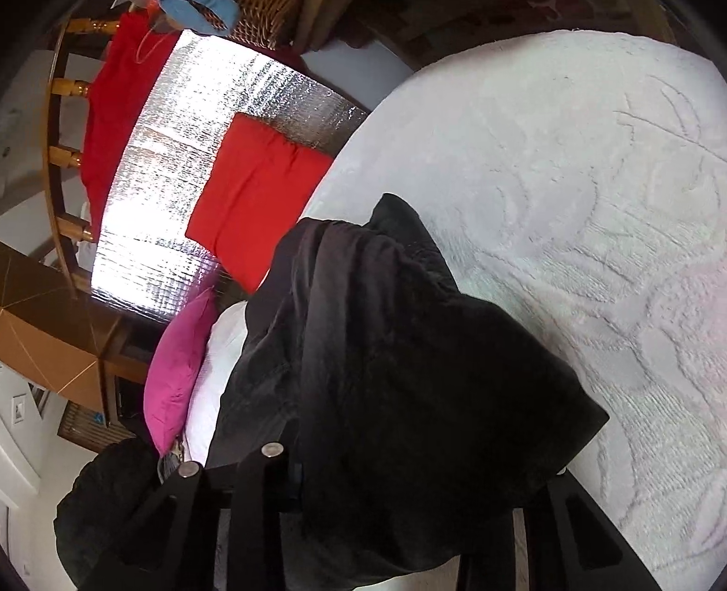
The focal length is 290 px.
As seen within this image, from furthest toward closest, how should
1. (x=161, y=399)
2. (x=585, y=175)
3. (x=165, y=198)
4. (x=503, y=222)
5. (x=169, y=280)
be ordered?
(x=169, y=280)
(x=165, y=198)
(x=161, y=399)
(x=503, y=222)
(x=585, y=175)

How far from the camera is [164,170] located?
0.637 m

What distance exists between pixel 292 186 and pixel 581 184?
0.588m

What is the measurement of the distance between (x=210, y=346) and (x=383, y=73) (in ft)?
2.875

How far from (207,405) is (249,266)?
0.340 meters

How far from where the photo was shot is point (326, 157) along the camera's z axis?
0.604m

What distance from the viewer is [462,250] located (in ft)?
0.534

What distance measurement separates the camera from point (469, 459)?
87 mm

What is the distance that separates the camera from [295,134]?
70.6cm

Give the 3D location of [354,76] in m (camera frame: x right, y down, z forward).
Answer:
(-0.029, -0.635, 0.647)

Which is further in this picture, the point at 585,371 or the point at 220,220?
the point at 220,220

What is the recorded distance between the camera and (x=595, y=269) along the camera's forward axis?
0.092 m

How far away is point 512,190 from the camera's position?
145 mm

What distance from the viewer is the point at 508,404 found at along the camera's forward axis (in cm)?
8.8

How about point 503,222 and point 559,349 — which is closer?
point 559,349

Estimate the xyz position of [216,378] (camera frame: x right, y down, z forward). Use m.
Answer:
(-0.307, 0.167, 0.520)

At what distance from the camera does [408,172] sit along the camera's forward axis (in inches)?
9.91

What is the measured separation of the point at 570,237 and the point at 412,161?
186 millimetres

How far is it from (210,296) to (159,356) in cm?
24.2

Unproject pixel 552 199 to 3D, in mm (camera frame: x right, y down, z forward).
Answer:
(98, -52, 120)

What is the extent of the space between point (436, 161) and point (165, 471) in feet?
3.096

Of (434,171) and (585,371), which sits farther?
(434,171)

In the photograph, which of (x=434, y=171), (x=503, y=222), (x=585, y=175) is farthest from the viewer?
(x=434, y=171)
